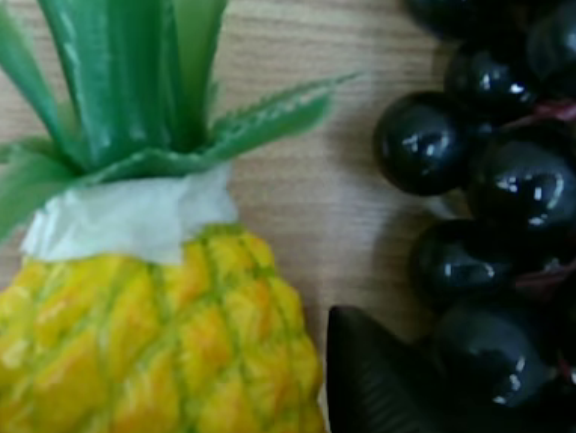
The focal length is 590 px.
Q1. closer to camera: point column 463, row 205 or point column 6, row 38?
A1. Point column 6, row 38.

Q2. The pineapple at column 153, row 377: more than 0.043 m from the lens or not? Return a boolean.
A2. True

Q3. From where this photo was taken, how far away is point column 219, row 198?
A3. 0.090 m.

